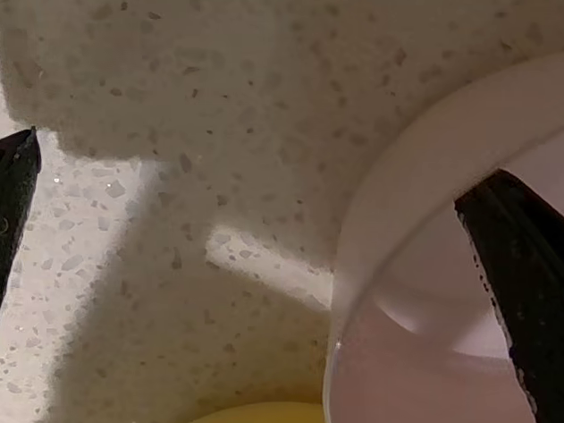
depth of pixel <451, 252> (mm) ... 158
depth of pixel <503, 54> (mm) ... 145
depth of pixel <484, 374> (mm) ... 170
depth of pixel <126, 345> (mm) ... 172
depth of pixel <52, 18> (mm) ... 124
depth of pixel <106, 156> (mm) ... 144
